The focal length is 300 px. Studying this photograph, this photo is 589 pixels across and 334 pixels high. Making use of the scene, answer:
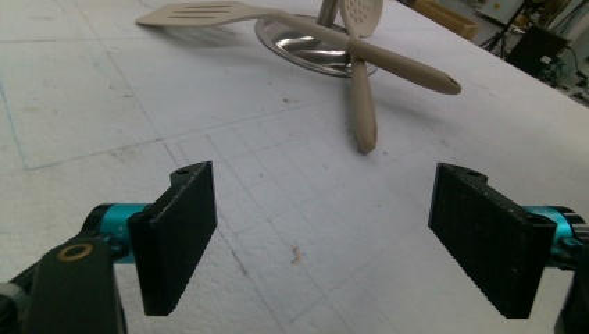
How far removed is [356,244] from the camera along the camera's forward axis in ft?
0.537

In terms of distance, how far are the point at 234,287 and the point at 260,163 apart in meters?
0.079

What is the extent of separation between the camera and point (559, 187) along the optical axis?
0.269 m

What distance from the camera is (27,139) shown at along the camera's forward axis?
154 millimetres

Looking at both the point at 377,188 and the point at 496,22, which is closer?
the point at 377,188

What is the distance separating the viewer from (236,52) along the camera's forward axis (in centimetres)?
28.3

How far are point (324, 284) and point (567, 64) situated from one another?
3421 mm

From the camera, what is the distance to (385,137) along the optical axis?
24.8 cm

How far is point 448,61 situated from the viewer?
1.458 ft

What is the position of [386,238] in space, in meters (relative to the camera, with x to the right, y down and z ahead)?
(0.054, 0.042, 0.172)

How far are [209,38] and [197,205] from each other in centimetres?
24.8

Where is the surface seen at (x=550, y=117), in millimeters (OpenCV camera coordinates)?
(340, -63, 395)

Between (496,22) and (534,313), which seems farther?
(496,22)

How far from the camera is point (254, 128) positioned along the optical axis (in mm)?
210

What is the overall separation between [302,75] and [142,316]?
9.17 inches

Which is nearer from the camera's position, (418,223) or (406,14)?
(418,223)

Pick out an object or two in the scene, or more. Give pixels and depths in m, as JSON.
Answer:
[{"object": "perforated spoon", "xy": [361, 77], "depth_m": 0.263}]

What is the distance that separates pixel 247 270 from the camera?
0.448 ft
